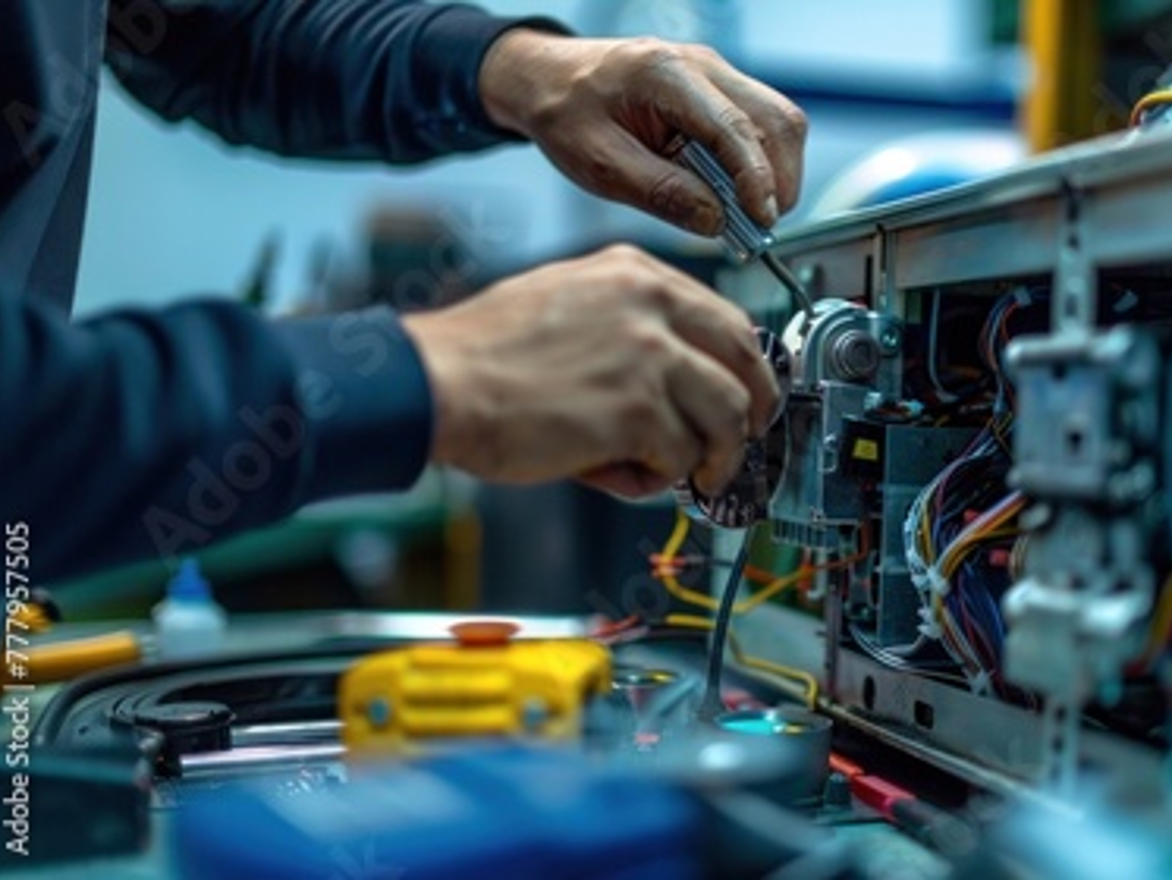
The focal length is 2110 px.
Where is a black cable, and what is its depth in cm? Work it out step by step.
Pixel: (724, 636)
Edge pixels: (705, 718), (746, 532)
Apparent size = sqrt((746 - 705)**2 + (718 - 532)**2) = 190 px
True size ~ 9.0 cm
Distance from the camera = focal length * true size / apparent size = 2110 * 9.0 / 190 = 99.9 cm
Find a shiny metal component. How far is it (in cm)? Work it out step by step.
Pixel: (1082, 520)
Edge pixels: (1063, 793), (1098, 334)
Apparent size = sqrt((1098 - 1063)**2 + (793 - 334)**2) = 460 px
True size ~ 17.0 cm
Distance from the camera = focal length * true size / apparent size = 2110 * 17.0 / 460 = 78.0 cm
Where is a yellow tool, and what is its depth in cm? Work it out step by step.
Pixel: (472, 689)
Edge pixels: (337, 708), (611, 671)
Apparent size = sqrt((611 - 337)**2 + (708 - 671)**2) = 276 px
True size ~ 10.3 cm
Distance from the camera = focal length * true size / apparent size = 2110 * 10.3 / 276 = 78.7 cm
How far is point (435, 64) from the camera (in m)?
1.194
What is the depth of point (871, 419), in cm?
98.6
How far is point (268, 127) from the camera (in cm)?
128.0
